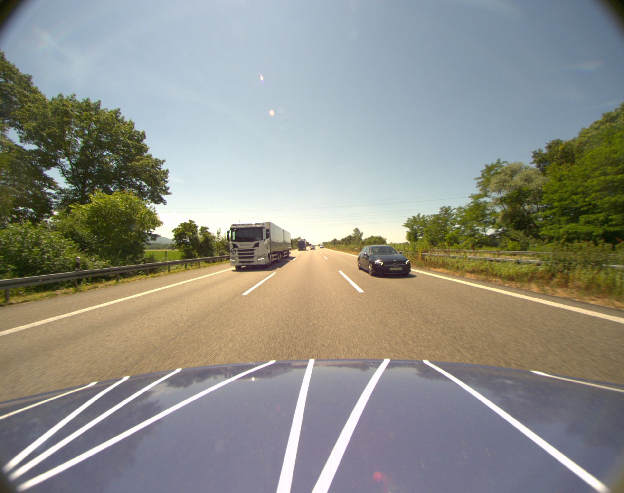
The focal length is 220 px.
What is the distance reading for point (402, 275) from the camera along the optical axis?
35.6ft

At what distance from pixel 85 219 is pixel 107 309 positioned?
1503cm

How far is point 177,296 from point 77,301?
11.3 ft

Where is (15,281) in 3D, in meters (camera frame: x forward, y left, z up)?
(8.52, 11.40, -1.35)

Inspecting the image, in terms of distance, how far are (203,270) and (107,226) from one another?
6.66 m

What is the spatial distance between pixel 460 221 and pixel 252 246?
4758 cm

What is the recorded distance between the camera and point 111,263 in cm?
1336

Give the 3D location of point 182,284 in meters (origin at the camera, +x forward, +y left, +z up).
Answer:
(10.42, 6.13, -1.81)

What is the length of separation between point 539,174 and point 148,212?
194 ft

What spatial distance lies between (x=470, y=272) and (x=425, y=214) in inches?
2242

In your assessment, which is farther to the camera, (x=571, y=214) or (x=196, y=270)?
(x=571, y=214)

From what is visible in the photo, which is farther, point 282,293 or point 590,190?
point 590,190

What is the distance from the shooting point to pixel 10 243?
9768mm

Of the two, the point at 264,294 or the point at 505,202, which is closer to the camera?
the point at 264,294

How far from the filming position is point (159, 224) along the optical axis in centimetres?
1770

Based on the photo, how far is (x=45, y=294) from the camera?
9.49 meters

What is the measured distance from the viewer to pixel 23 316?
6027 mm

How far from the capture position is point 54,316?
5984mm

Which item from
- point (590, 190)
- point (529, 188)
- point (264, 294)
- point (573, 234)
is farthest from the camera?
point (529, 188)

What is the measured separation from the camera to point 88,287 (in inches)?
469

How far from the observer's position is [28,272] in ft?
31.4

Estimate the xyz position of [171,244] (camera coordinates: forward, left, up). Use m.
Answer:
(22.27, 14.15, 0.23)

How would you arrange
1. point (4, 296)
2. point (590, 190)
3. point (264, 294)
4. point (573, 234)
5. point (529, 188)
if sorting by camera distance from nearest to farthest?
point (264, 294) < point (4, 296) < point (590, 190) < point (573, 234) < point (529, 188)
